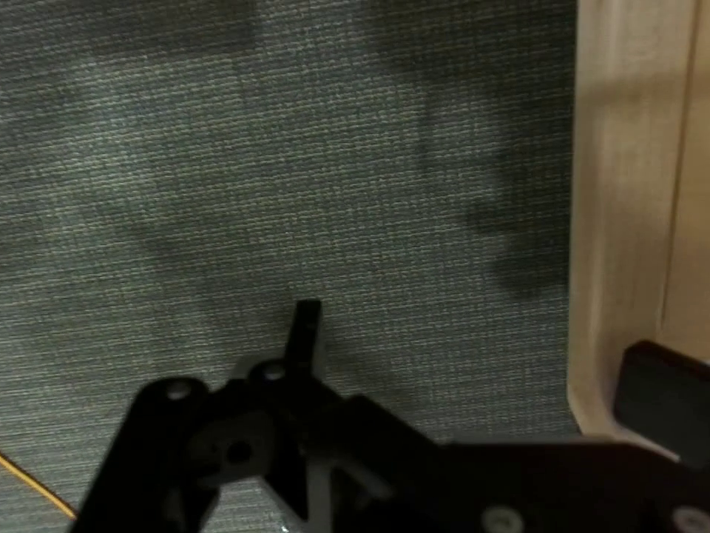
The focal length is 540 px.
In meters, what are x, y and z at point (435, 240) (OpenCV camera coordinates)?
(0.132, -0.043, 0.879)

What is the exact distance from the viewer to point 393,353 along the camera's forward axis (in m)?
0.968

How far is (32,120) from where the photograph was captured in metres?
0.827

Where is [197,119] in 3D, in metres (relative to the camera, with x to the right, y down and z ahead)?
(-0.234, -0.219, 0.817)

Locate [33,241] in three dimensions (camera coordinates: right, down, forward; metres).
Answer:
(-0.527, -0.041, 0.907)

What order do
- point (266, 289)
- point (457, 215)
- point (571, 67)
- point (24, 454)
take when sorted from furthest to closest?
point (24, 454), point (266, 289), point (457, 215), point (571, 67)

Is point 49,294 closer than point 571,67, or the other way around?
point 571,67

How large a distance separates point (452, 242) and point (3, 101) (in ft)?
2.329

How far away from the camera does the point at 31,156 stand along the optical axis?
85.0 cm

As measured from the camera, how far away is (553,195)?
2.762ft

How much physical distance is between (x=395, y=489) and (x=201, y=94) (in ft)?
2.662

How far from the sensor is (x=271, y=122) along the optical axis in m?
0.815

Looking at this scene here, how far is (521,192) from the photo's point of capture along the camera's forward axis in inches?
33.14

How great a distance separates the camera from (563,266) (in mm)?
889

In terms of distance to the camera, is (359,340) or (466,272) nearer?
(466,272)

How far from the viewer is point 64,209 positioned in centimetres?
88.2

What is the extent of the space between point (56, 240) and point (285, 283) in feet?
1.239

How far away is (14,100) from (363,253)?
0.568 m

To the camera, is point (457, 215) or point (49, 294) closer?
point (457, 215)

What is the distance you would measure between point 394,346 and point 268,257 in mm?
272

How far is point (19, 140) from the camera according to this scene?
2.756ft

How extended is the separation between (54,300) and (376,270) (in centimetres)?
55.7

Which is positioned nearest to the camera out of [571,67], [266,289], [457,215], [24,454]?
[571,67]
